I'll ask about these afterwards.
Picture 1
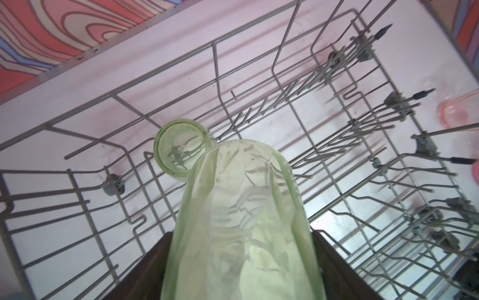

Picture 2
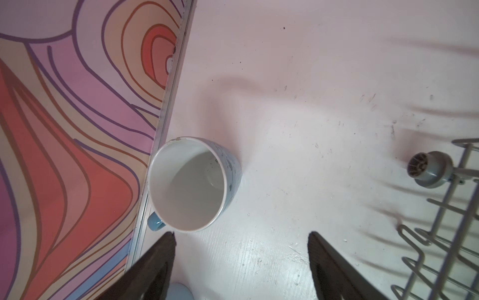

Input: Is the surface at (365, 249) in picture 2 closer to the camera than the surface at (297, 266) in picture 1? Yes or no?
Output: no
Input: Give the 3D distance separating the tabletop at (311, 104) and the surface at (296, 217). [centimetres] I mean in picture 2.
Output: 14.3
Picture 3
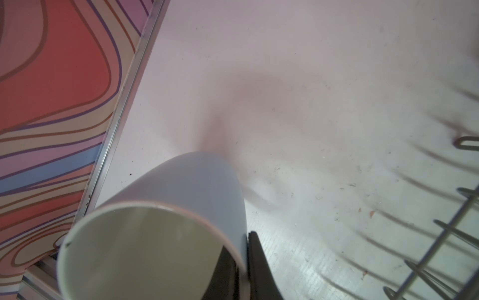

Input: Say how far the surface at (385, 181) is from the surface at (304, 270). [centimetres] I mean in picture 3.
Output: 12.7
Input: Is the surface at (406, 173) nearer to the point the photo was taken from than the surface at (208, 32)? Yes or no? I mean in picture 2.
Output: yes
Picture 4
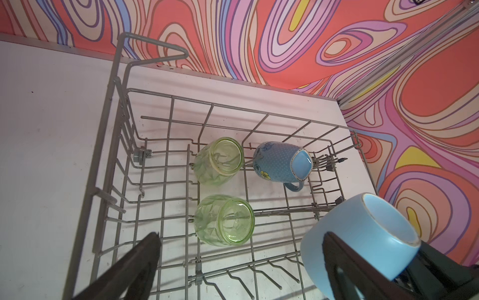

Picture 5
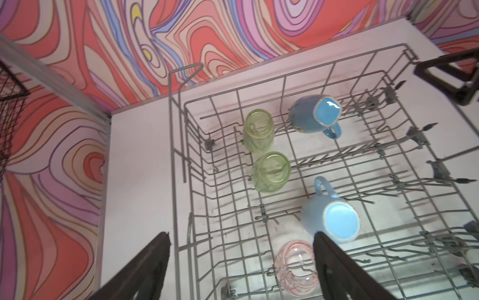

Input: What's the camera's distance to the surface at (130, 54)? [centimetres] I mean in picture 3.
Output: 25.5
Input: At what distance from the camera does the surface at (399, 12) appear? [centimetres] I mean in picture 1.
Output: 40.2
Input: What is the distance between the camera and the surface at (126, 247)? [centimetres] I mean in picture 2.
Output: 34.5
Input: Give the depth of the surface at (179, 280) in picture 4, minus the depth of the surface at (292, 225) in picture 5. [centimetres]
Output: -9.7
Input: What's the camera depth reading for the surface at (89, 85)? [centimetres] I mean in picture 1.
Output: 32.8
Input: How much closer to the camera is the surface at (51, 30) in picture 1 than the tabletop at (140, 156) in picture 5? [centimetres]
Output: 23.2
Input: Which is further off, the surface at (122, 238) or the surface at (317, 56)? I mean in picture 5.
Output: surface at (317, 56)
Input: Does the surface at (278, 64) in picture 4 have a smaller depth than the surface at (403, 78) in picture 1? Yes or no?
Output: no
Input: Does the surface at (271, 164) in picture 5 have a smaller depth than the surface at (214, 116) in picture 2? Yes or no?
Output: no
